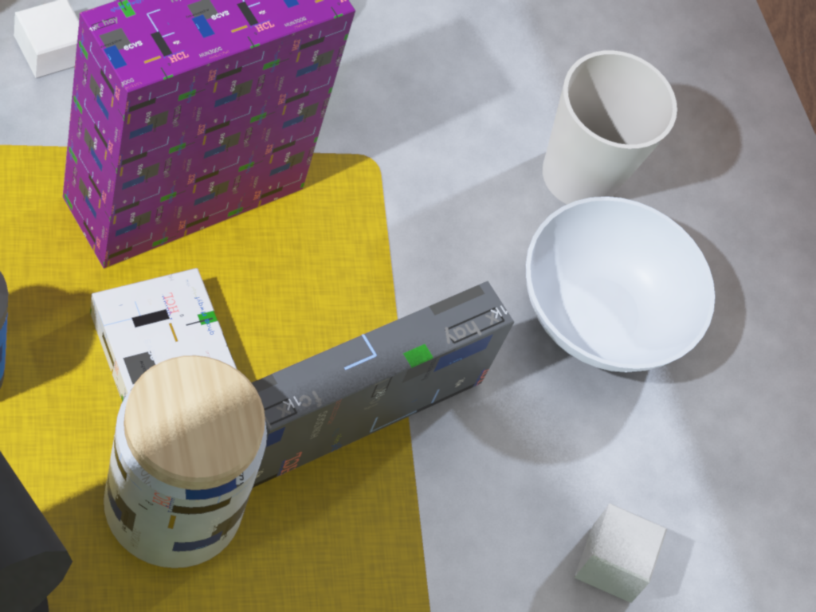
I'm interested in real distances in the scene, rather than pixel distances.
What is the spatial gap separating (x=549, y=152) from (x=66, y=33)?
1.161 feet

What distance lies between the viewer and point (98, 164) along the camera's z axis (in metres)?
1.211

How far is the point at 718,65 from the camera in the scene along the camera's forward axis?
1488 millimetres

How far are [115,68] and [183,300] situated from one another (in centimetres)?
20.0

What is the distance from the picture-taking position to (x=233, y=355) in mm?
1280

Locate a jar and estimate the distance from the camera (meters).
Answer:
[184, 460], 1.088 meters

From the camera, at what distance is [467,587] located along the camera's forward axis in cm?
123.5

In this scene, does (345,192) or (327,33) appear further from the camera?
(345,192)

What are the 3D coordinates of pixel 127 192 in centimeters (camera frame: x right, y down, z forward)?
(-17.9, -7.2, 121.5)

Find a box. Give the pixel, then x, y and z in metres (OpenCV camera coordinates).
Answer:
(156,325), at (-0.165, 0.013, 1.248)

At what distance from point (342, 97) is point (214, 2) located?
10.16 inches

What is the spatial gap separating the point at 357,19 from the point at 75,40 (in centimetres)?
22.1

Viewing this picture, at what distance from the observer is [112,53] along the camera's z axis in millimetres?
1120

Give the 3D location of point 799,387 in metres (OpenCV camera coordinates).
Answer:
(0.280, 0.058, 1.361)

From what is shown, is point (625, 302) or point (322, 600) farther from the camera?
point (625, 302)

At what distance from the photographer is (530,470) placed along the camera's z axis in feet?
4.216

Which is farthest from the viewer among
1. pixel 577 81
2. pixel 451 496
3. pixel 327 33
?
pixel 577 81

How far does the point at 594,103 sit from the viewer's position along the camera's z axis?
1.384 m

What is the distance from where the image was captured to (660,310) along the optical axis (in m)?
1.357
